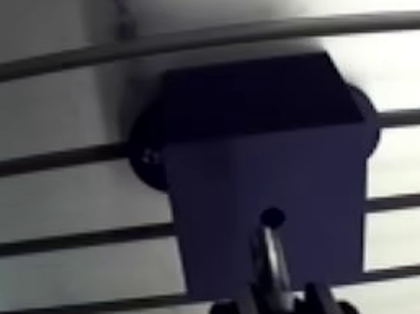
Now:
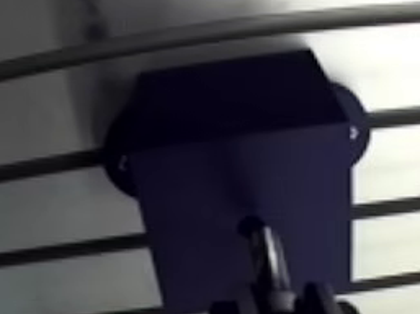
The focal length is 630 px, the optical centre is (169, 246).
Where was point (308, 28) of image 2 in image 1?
[324, 32]
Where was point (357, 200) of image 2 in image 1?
[369, 194]
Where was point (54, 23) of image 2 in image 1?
[84, 22]
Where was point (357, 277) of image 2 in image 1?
[368, 267]
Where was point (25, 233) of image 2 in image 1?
[49, 221]
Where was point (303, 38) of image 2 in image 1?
[320, 41]
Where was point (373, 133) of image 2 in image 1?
[383, 132]
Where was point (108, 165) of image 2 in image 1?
[133, 158]
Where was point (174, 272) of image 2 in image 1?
[199, 260]
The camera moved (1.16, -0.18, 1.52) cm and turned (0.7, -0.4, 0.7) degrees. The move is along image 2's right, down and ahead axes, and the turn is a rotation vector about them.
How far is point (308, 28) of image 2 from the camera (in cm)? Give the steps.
Match in image 1: (324, 32)
Lens distortion: too large to triangulate
Depth by eye ≈ 24.8 cm
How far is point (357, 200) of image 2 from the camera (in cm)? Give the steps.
Match in image 1: (369, 194)
Lens distortion: too large to triangulate
Depth by eye ≈ 29.7 cm
